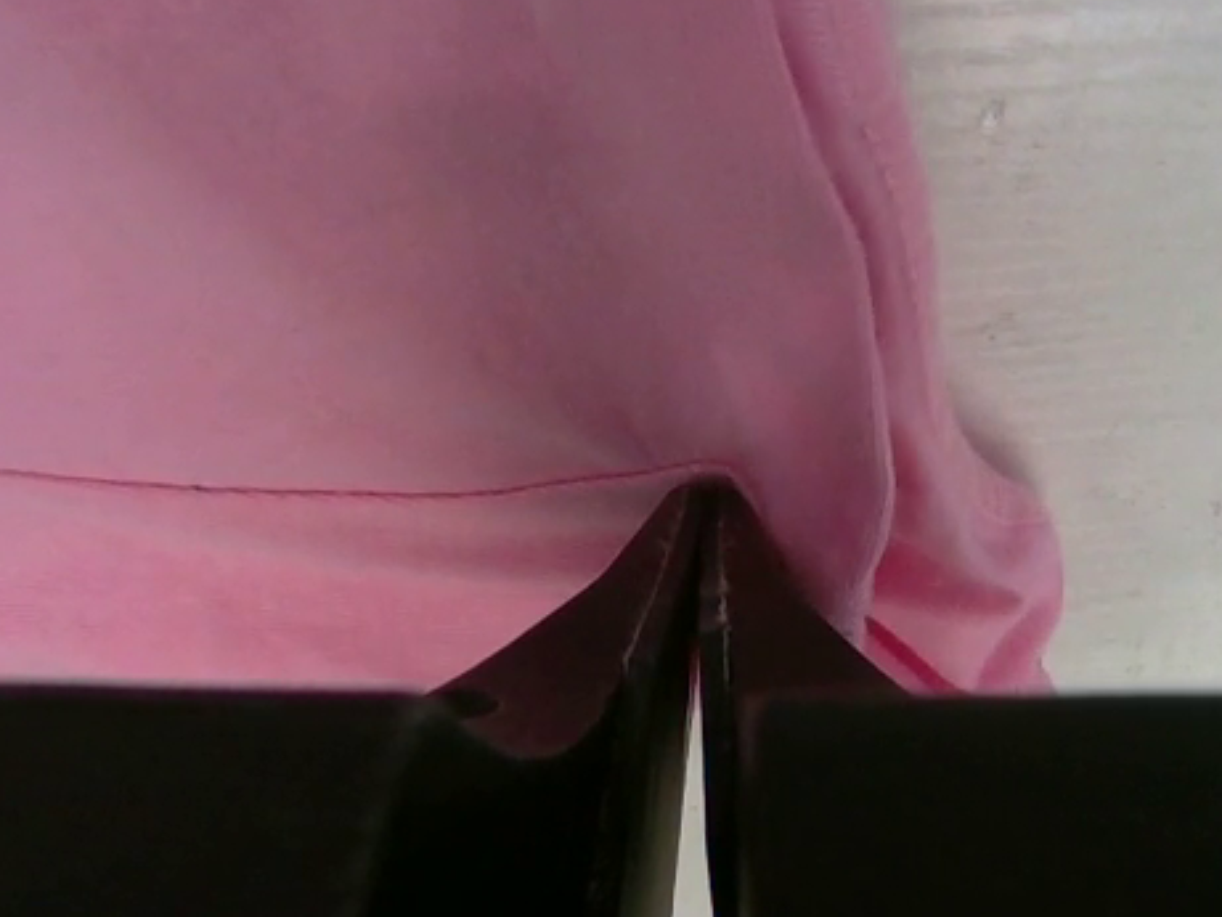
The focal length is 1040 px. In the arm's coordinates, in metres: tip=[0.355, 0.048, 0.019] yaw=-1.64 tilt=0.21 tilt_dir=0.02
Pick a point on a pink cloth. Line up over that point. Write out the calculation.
Pink cloth: at (409, 157)
Spot straight below the gripper: (705, 496)
Gap right in the image ≈ -0.032 m
Gap up in the image ≈ 0.054 m
Image right, in the arm's axes = (cos(yaw), sin(yaw)) = (cos(-1.64), sin(-1.64)) = (-0.069, -0.998)
Image up, in the arm's axes = (-sin(yaw), cos(yaw)) = (0.998, -0.069)
Move = gap right × image right + gap up × image up = -0.032 × (-0.069, -0.998) + 0.054 × (0.998, -0.069) = (0.056, 0.028) m
Target = tip + move = (0.355, 0.048) + (0.056, 0.028) = (0.411, 0.076) m
Distance to move = √(0.056² + 0.028²) = 0.063 m
Lined up to begin with (within 0.02 m)? 0.063 ≥ 0.02, so no
